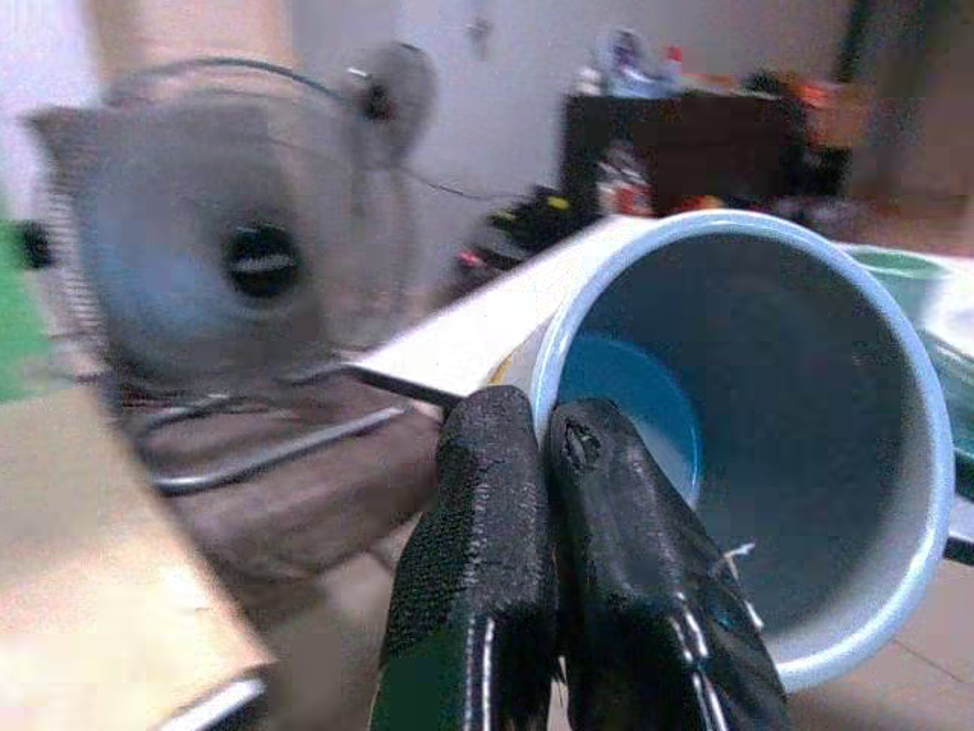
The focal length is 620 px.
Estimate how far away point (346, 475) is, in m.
0.812
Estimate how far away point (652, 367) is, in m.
0.148
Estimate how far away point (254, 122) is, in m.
0.781
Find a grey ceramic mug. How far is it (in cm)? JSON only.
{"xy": [772, 376], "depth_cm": 12.8}
